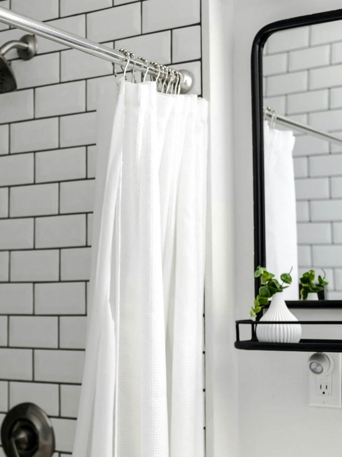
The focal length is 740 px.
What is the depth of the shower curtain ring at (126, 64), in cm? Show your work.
Endpoints: (120, 48), (126, 79)
Real size ~ 6.4 cm
Apparent size = sqrt((126 - 120)**2 + (79 - 48)**2) = 32 px
Depth = focal length * real size / apparent size = 740 * 6.4 / 32 = 148.0 cm
